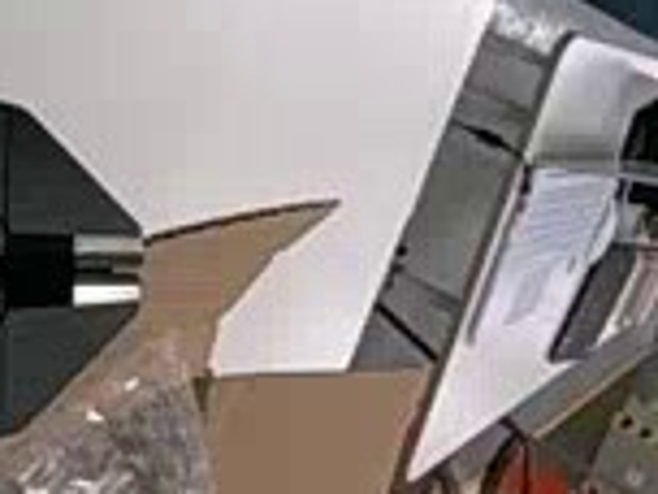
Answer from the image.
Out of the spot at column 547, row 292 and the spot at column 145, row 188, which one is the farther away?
the spot at column 547, row 292
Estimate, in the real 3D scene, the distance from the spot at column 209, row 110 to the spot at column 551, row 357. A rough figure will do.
127 cm
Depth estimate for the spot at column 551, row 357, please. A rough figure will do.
156 cm
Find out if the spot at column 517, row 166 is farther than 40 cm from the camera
yes
